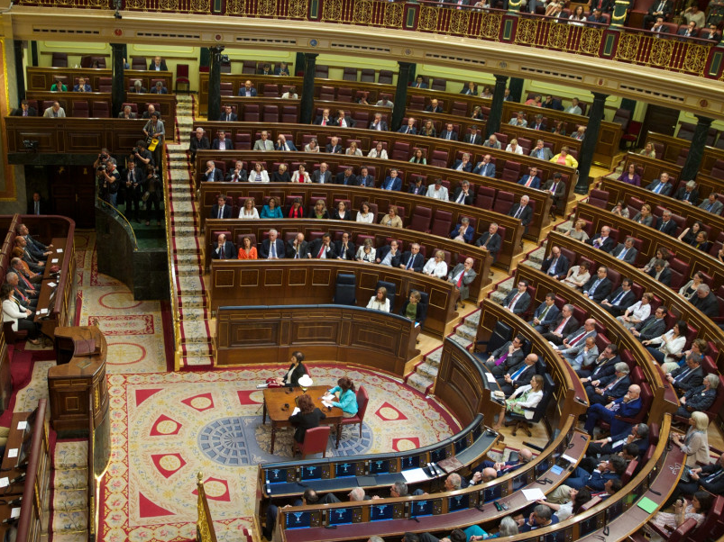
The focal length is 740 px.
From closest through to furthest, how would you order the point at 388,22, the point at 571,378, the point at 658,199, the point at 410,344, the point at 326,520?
1. the point at 326,520
2. the point at 571,378
3. the point at 410,344
4. the point at 658,199
5. the point at 388,22

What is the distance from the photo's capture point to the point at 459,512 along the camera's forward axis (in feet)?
23.9

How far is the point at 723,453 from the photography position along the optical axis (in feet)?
27.2

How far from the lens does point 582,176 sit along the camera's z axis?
51.4ft

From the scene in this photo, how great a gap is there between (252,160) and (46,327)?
5872 millimetres

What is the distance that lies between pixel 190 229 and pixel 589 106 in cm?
1079

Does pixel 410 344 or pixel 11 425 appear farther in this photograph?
pixel 410 344

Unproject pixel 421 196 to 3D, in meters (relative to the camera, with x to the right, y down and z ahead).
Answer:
(1.05, -1.33, 13.42)

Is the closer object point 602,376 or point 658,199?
point 602,376

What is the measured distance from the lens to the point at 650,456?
8.07 meters

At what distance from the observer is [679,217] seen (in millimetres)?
13077

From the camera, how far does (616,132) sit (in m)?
17.3

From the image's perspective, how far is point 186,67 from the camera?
1872 cm

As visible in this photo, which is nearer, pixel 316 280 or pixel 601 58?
pixel 316 280

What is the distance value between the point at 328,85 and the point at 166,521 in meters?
12.9

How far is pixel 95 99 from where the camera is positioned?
15081 mm

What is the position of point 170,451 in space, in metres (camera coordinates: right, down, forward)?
(-2.43, 2.30, 9.24)

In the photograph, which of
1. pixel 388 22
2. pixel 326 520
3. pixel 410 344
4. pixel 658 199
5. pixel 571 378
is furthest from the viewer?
pixel 388 22

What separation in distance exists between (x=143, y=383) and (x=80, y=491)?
9.60 feet

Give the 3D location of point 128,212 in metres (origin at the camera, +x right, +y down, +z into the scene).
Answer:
(-4.41, -1.10, 13.72)

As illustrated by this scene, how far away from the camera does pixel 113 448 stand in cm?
916

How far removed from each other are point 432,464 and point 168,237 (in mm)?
6826

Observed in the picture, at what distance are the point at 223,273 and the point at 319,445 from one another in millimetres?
3690
